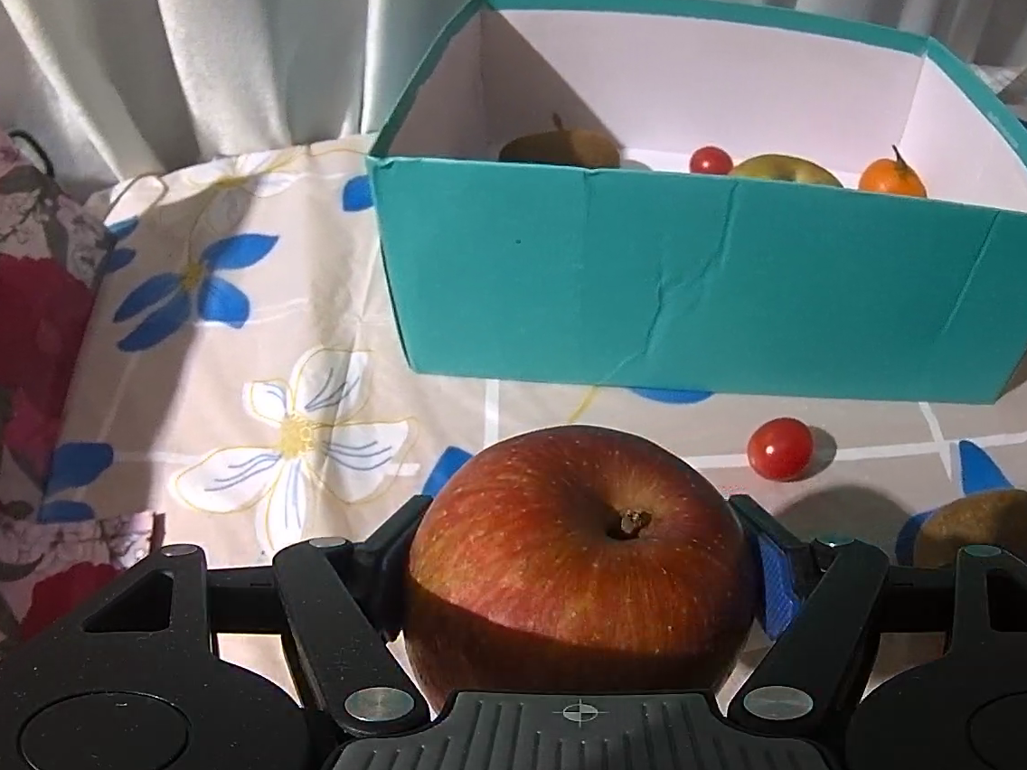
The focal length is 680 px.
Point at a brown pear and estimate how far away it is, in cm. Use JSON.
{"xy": [559, 145], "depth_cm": 36.7}
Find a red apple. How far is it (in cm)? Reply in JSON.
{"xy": [576, 561], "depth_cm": 9.4}
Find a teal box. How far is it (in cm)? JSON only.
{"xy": [720, 299], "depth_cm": 25.1}
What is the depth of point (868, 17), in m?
0.500
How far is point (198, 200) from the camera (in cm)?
39.3
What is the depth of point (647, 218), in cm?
22.6
